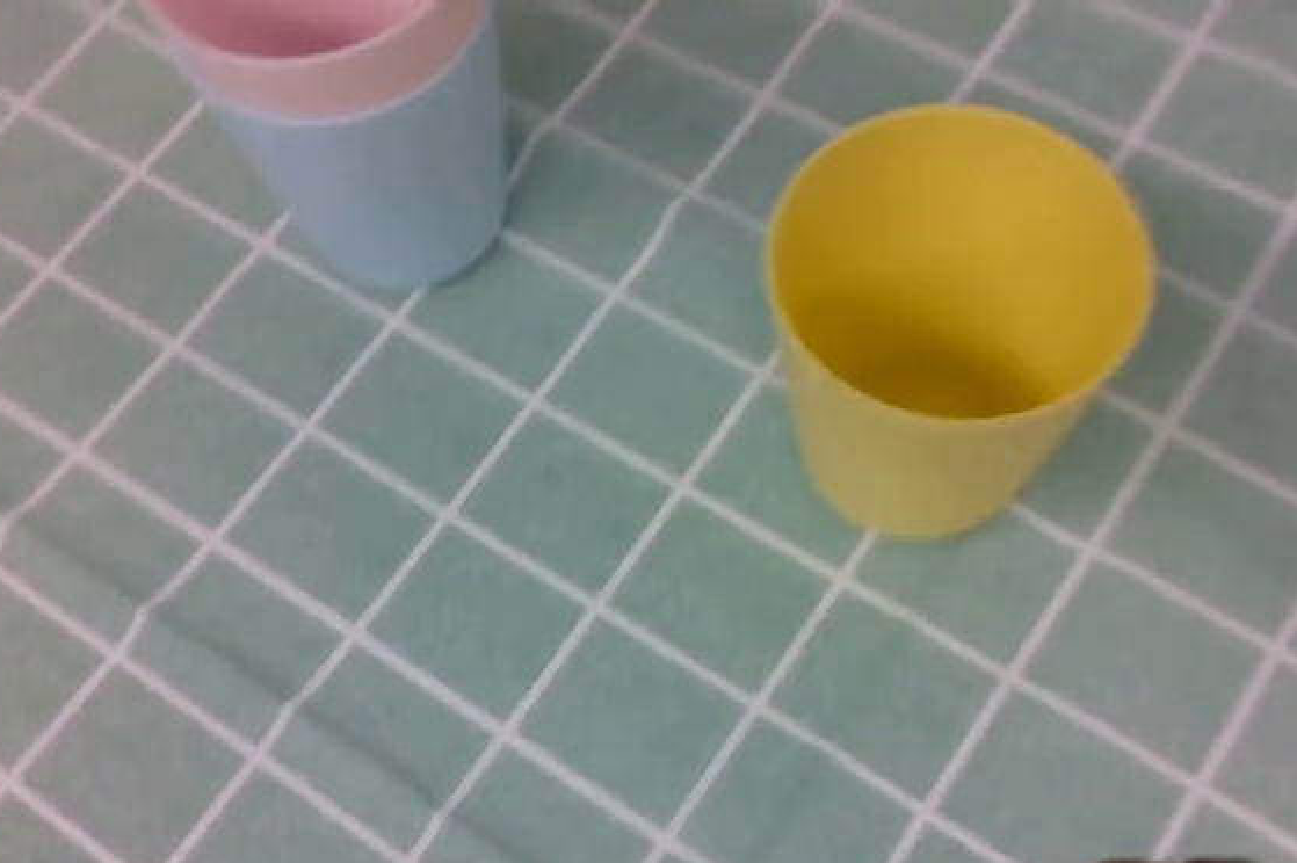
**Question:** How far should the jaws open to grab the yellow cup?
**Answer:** 3.1 inches

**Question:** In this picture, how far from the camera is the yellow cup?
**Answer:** 13.8 inches

